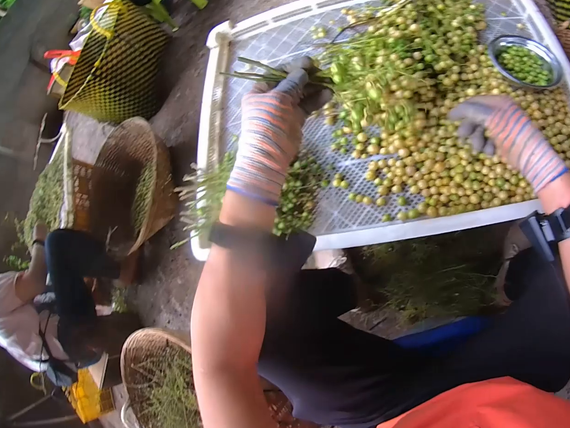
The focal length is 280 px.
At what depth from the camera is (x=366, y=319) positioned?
0.706 m

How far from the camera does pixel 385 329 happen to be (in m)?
0.695

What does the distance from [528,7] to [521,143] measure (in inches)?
18.24

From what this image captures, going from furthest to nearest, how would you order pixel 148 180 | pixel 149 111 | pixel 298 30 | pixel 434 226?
pixel 149 111
pixel 148 180
pixel 298 30
pixel 434 226

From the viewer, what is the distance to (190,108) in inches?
46.13

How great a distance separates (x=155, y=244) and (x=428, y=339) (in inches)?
42.26

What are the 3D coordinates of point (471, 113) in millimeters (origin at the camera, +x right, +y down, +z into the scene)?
(215, -120, 265)

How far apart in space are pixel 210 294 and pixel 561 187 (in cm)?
37.8

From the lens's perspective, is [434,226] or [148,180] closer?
[434,226]

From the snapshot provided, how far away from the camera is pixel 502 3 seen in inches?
14.63

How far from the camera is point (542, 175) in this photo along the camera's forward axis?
20.7 centimetres

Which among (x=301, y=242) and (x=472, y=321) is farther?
(x=472, y=321)

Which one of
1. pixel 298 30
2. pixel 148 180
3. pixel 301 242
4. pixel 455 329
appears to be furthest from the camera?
pixel 148 180

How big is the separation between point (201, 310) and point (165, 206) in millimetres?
848

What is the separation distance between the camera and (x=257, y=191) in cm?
27.3

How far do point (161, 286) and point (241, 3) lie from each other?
4.632ft

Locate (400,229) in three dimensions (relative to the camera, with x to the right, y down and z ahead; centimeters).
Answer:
(17.5, 2.5, 40.8)

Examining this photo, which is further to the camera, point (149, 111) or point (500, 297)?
point (149, 111)

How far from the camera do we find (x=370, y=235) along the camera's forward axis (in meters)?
0.426

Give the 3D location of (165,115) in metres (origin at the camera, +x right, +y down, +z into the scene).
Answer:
(-0.610, -0.452, 1.239)

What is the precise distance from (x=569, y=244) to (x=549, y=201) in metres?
0.057

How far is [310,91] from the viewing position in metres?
0.311

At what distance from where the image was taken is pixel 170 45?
1.275m
